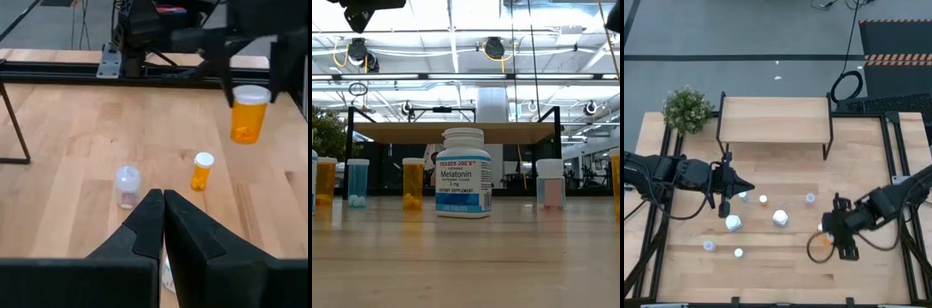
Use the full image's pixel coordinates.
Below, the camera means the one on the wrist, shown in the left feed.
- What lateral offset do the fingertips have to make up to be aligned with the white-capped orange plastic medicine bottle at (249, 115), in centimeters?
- Close to 13.1 centimeters right.
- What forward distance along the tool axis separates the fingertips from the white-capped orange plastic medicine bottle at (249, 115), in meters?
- Approximately 0.246 meters.
